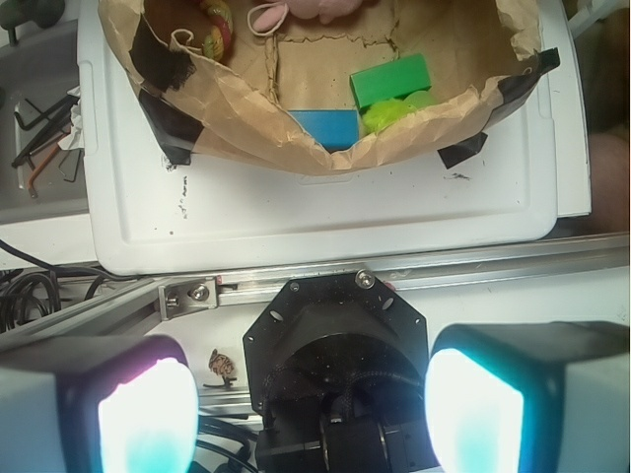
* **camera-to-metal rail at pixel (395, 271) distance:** 289 mm
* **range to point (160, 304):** 252 mm
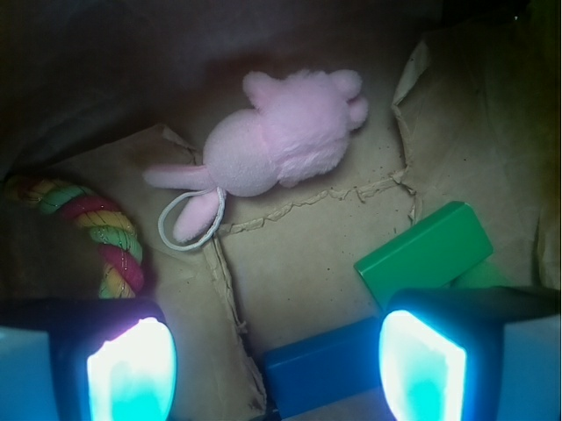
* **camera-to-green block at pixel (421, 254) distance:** 136 mm
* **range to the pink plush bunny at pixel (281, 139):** 116 mm
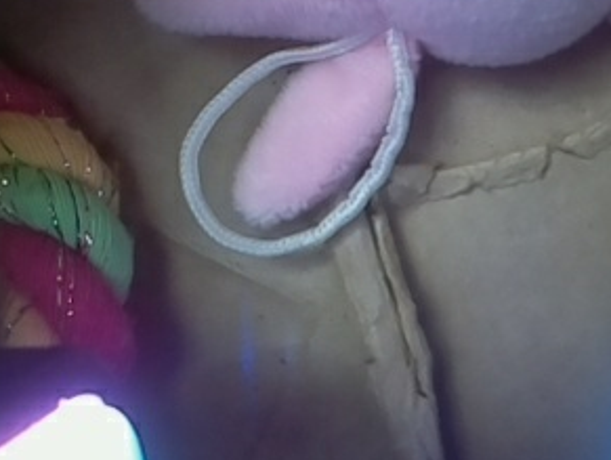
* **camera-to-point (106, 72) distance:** 107 mm
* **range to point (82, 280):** 95 mm
